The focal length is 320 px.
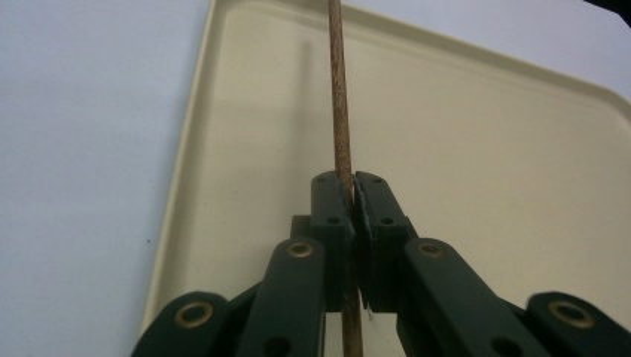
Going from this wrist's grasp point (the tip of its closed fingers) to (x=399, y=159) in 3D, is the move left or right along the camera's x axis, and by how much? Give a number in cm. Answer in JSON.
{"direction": "right", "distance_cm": 3.7}

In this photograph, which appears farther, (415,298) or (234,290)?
(234,290)

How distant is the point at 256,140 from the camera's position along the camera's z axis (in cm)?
15.3

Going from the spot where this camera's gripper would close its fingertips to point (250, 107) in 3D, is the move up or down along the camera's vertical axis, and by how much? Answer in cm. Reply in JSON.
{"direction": "up", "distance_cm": 4.3}

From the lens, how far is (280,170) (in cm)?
15.0

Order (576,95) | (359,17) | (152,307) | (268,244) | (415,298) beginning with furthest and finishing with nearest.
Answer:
1. (576,95)
2. (359,17)
3. (268,244)
4. (152,307)
5. (415,298)

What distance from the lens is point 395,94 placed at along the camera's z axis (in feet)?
0.681

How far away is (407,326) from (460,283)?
0.063 ft

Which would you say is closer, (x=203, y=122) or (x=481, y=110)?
(x=203, y=122)

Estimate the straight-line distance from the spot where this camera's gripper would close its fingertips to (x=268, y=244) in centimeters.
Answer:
3.9

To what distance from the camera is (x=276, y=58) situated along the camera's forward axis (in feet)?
0.606

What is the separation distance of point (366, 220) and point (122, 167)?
10.3 centimetres

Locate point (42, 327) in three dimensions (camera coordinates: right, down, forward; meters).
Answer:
(-0.084, 0.046, 0.098)

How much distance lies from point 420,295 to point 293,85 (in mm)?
143

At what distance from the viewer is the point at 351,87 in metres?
0.196

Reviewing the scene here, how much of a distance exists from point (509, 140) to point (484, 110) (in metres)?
0.028

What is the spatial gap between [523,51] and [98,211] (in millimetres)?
373

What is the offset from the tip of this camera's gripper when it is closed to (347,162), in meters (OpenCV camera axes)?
(0.002, -0.013, 0.004)

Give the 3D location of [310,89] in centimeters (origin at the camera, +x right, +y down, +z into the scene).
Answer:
(-0.3, -5.0, 18.3)

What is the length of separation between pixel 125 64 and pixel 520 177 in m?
0.238

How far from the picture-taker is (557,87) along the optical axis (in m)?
0.291

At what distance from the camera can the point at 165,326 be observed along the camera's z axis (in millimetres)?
53

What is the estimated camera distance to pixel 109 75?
5.82 inches

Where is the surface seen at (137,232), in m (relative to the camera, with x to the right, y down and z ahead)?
(-0.066, 0.020, 0.119)

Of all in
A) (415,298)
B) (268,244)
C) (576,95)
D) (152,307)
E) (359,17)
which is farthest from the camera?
(576,95)

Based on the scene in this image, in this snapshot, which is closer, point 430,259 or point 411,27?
point 430,259

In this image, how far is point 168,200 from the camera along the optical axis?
11.8cm
